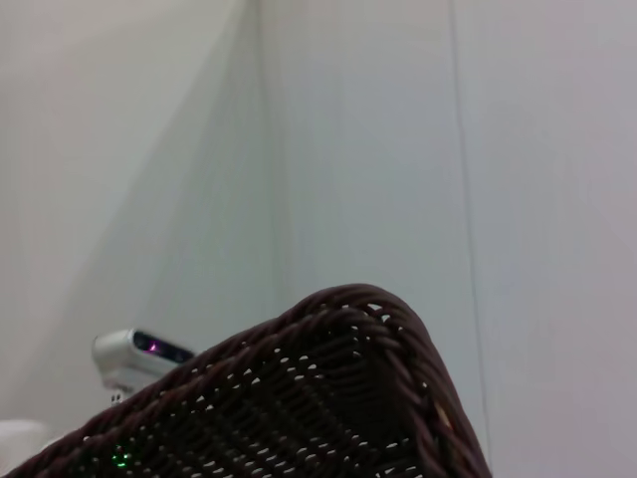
From the viewpoint of this photo, the point at (485, 27) is 649 millimeters away.
Between the point at (214, 211) and the point at (417, 276), the object deeper in the scene is the point at (214, 211).
Looking at the point at (545, 106) and the point at (325, 255), what sits nearer the lens is the point at (545, 106).
The range from the camera to the point at (519, 251) is 604 millimeters.
The point at (261, 183) appears at a camera distance of 1030 millimeters.
The straight-line distance between the point at (214, 211) and the point at (417, 276) is 398 millimeters.
The distance of the point at (261, 183) from the point at (519, 251) is about 534 millimeters.
